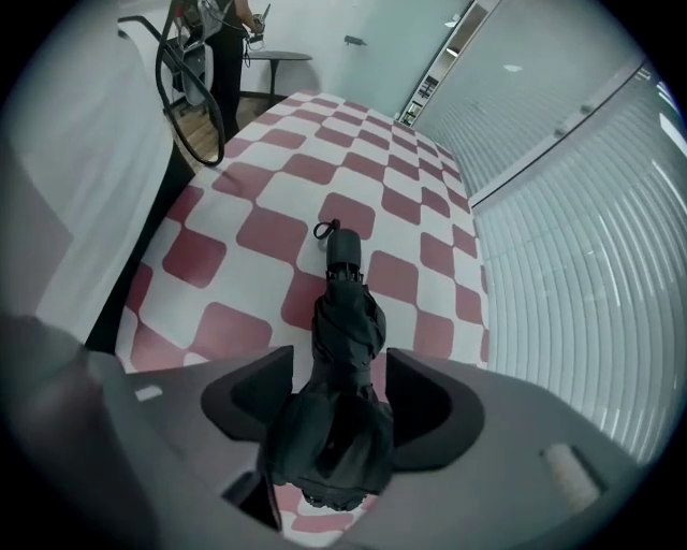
Locate the checkered bench with one point.
=> [268, 150]
Find a folded umbrella. Give the pixel, then the depth in centimeters.
=> [347, 307], 14 centimetres
